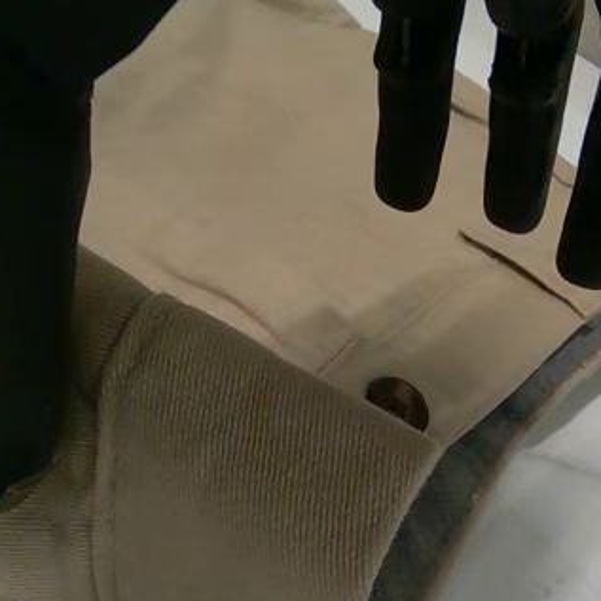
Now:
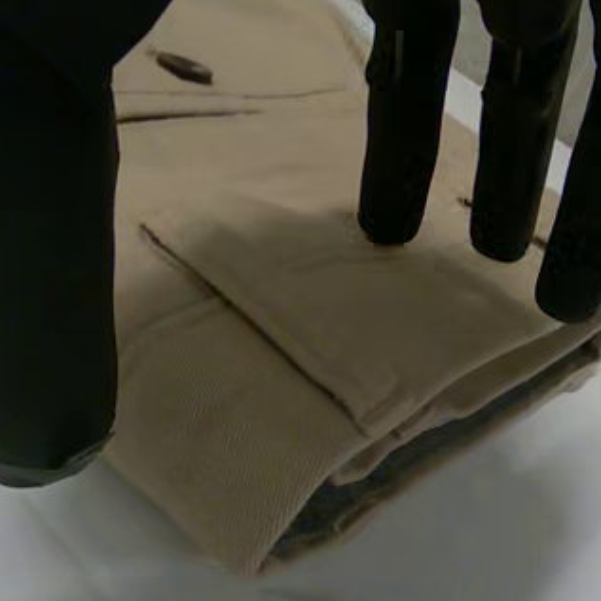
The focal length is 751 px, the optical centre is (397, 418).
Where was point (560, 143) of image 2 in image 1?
out of view
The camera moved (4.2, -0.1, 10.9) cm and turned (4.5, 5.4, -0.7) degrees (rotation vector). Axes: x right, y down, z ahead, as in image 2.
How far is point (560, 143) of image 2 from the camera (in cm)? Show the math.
Match in image 1: out of view, so can't triangulate
Depth by eye ≈ 59.8 cm
